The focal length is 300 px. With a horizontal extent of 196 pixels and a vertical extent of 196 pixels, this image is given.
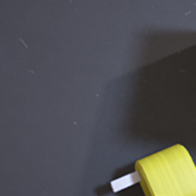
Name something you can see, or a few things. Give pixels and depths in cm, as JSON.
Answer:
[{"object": "charger", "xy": [165, 185], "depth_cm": 16.9}]

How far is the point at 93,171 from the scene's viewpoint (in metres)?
0.197

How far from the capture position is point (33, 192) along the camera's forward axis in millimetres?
193

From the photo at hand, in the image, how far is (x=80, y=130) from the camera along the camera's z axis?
209 mm

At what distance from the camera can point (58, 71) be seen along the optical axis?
226 mm

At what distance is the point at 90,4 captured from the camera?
0.250 meters

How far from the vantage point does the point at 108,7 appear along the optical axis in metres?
0.249
